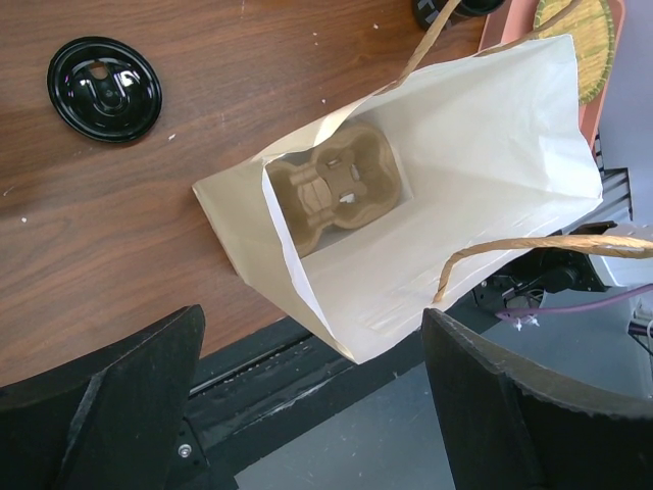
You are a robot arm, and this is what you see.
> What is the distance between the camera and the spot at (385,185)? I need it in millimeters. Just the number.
507
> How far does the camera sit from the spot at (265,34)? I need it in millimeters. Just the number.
426
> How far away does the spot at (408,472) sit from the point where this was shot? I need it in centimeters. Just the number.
56.1
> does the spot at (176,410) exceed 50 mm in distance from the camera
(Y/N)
Y
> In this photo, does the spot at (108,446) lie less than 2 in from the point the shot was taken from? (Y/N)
N
